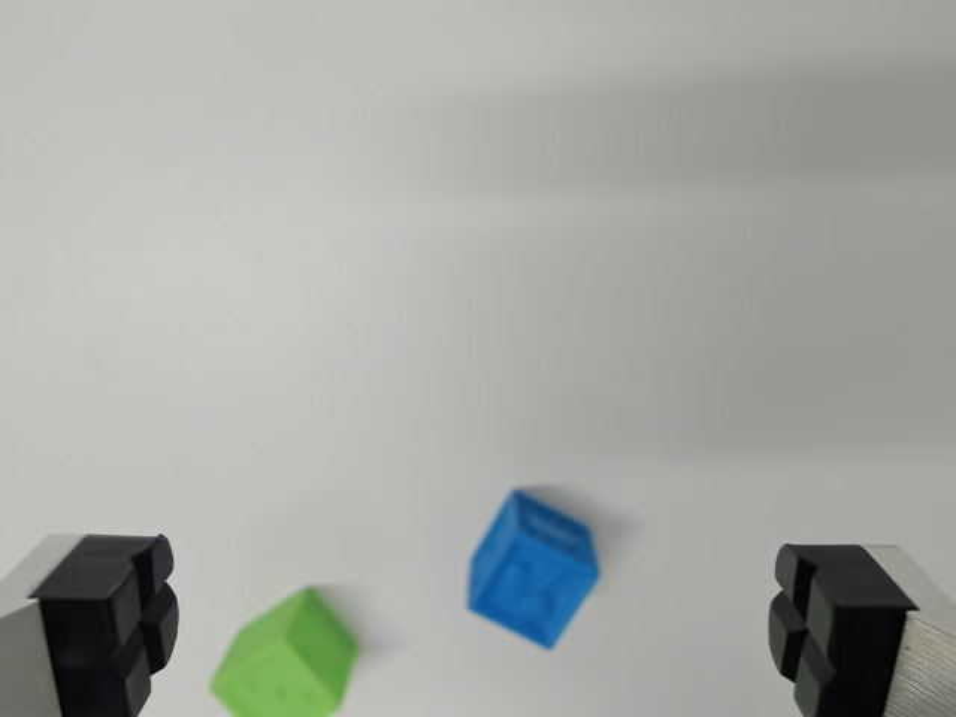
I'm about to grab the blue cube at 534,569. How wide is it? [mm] roughly 68 mm
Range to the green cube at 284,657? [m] roughly 0.416 m
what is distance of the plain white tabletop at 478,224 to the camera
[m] roughly 0.412 m
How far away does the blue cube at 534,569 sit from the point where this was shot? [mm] roughly 408 mm
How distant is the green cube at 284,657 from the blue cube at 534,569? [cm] roughly 14.5 cm
